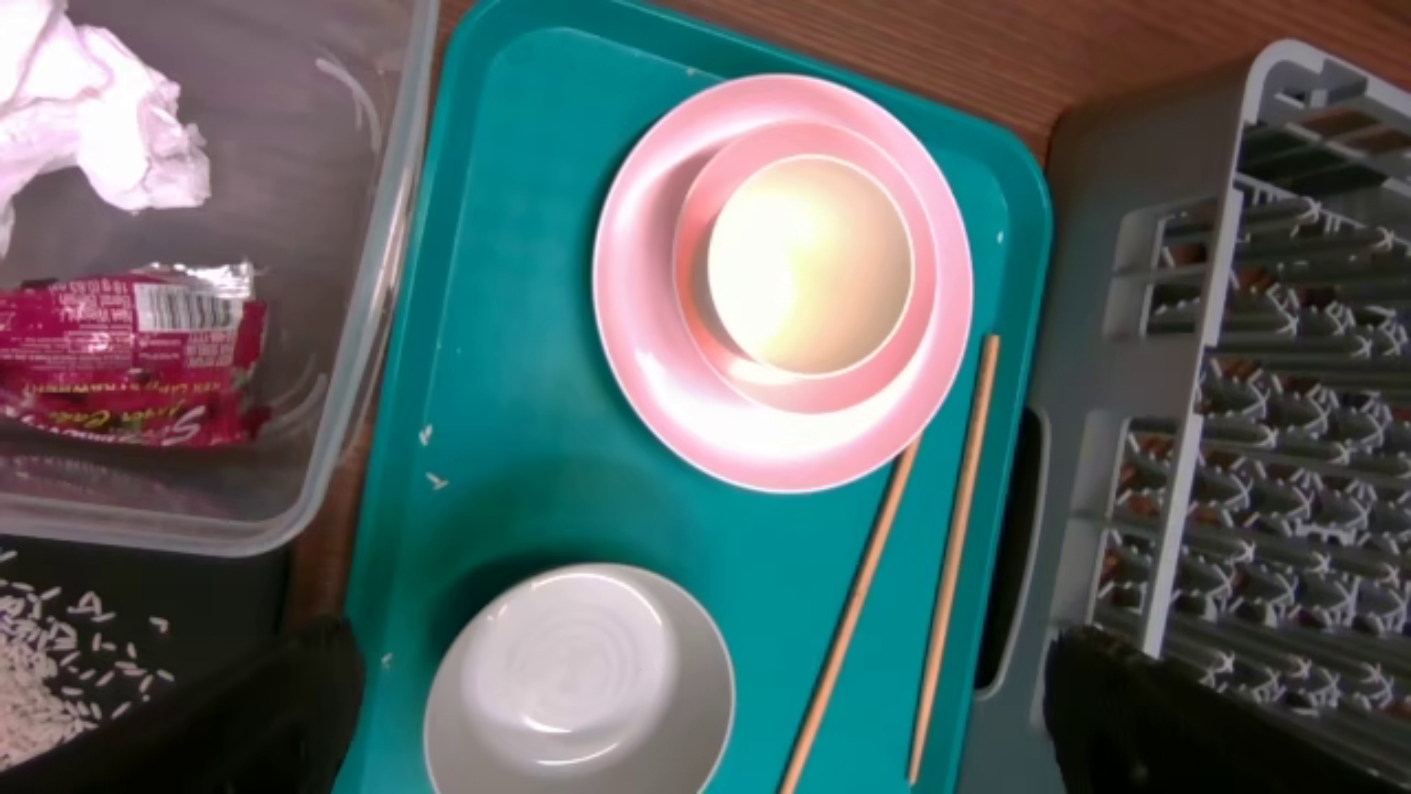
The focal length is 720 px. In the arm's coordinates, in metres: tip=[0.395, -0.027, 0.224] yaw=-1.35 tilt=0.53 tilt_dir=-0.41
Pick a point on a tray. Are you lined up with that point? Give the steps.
Tray: at (565, 488)
Where the gripper would land: (536, 457)
Error right in the image ≈ 0.012 m
Error up in the image ≈ -0.014 m
Image right, in the arm's axes = (cos(yaw), sin(yaw)) = (cos(-1.35), sin(-1.35)) = (0.219, -0.976)
Image up, in the arm's axes = (-sin(yaw), cos(yaw)) = (0.976, 0.219)
Move = error right × image right + error up × image up = 0.012 × (0.219, -0.976) + (-0.014) × (0.976, 0.219) = (-0.011, -0.015) m
Target = tip + move = (0.395, -0.027) + (-0.011, -0.015) = (0.384, -0.042) m
Distance to move = √((-0.011)² + (-0.015)²) = 0.019 m
Lined up (within 0.02 m)? 0.019 < 0.02, so yes
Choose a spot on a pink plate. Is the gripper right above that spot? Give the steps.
Pink plate: at (777, 451)
Where the gripper would land: (536, 457)
Error right in the image ≈ 0.109 m
Error up in the image ≈ 0.001 m
Image right, in the arm's axes = (cos(yaw), sin(yaw)) = (cos(-1.35), sin(-1.35)) = (0.219, -0.976)
Image up, in the arm's axes = (-sin(yaw), cos(yaw)) = (0.976, 0.219)
Move = error right × image right + error up × image up = 0.109 × (0.219, -0.976) + 0.001 × (0.976, 0.219) = (0.025, -0.106) m
Target = tip + move = (0.395, -0.027) + (0.025, -0.106) = (0.420, -0.133) m
Distance to move = √(0.025² + (-0.106)²) = 0.109 m
Lined up (within 0.02 m)? 0.109 ≥ 0.02, so no
